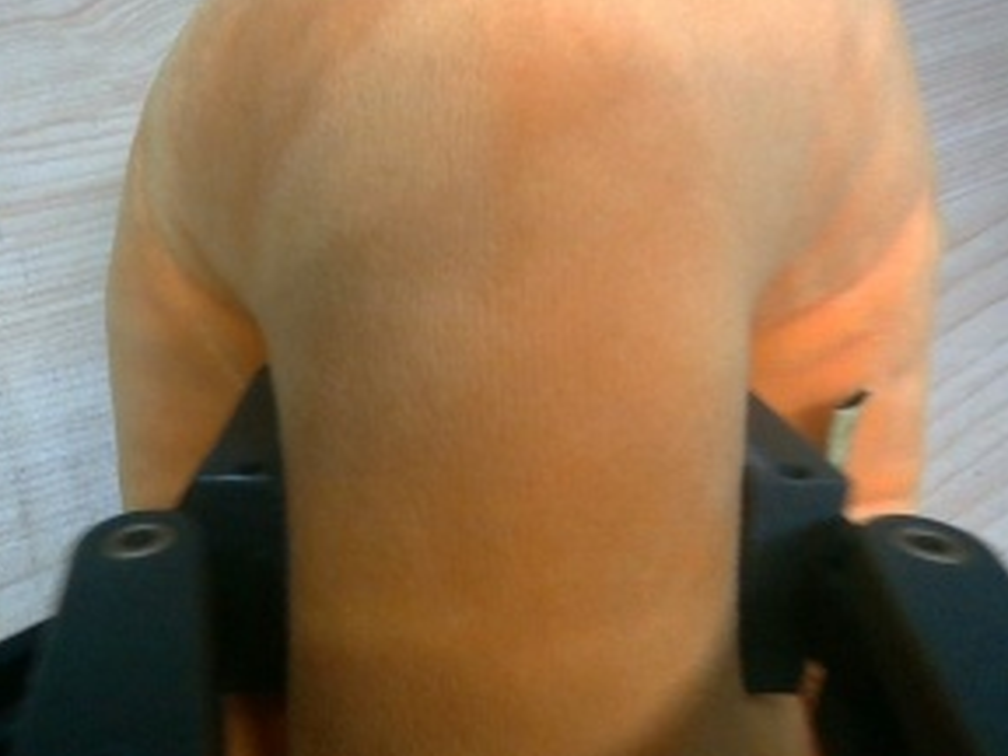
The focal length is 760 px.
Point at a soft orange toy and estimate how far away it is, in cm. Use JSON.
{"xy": [526, 197], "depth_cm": 7.1}
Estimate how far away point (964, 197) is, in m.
0.17
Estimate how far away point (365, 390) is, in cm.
7.4
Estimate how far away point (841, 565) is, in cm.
7.1
